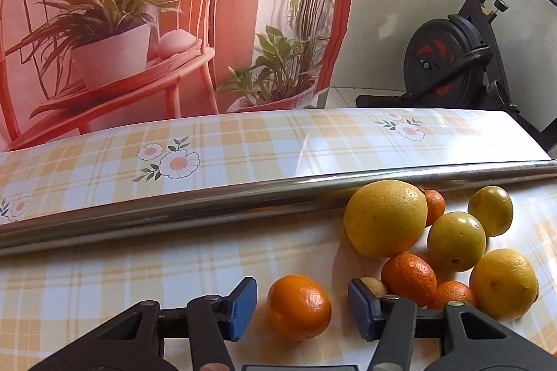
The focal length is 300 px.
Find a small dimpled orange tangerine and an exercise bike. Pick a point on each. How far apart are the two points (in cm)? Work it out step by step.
Small dimpled orange tangerine: pixel (298, 306), depth ≈ 14.9 cm
Exercise bike: pixel (453, 64), depth ≈ 89.9 cm
Gap across the image ≈ 84.9 cm
Depth gap = 89.9 - 14.9 = 75.0 cm
Total distance = sqrt(gap across the image^2 + depth gap^2) = sqrt(84.9^2 + 75.0^2) = 113.3 cm
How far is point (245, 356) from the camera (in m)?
0.159
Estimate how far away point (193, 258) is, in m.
0.194
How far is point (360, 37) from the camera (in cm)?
115.0
